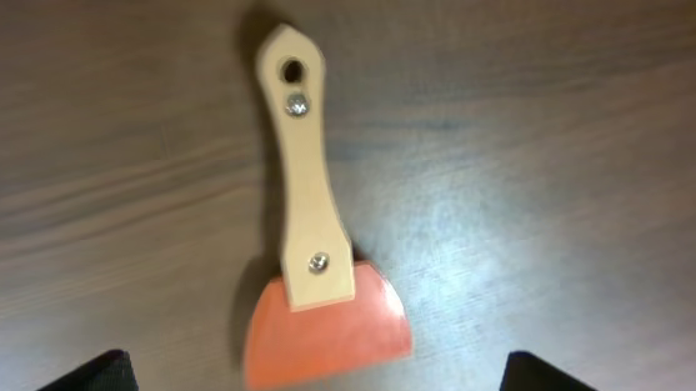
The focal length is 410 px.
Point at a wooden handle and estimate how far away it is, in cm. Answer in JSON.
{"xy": [321, 286], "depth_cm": 20.5}
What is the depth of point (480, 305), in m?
0.252
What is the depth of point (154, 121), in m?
0.173
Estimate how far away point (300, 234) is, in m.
0.192
